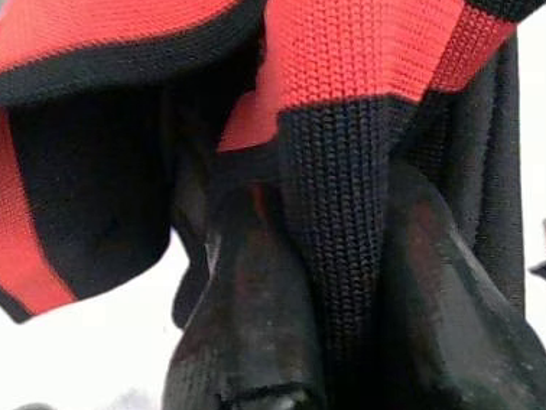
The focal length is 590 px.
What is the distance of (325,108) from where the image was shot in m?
0.064

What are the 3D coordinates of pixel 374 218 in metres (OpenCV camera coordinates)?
(0.011, 0.002, 0.065)

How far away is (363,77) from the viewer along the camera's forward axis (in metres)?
0.063

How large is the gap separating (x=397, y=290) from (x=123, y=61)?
0.212 ft

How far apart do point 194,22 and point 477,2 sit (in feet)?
0.161

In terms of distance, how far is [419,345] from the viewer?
5.8cm

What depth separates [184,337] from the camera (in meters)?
0.063

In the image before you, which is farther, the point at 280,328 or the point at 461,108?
the point at 461,108

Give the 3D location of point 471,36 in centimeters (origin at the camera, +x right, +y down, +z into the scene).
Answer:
(2.7, -2.3, 8.2)

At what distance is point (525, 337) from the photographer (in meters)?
0.060

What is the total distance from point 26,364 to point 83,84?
72.3 cm

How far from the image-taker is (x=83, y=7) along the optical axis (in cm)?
10.4

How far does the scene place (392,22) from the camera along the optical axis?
2.56 inches

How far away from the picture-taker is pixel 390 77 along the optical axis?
0.067 meters

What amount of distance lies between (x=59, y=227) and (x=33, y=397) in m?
0.670

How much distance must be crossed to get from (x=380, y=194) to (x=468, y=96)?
0.041 meters

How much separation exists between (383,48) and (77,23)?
2.42 inches

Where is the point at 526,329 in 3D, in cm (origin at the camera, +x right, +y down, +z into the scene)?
(2.7, 1.3, 6.0)

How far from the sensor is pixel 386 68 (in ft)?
0.213
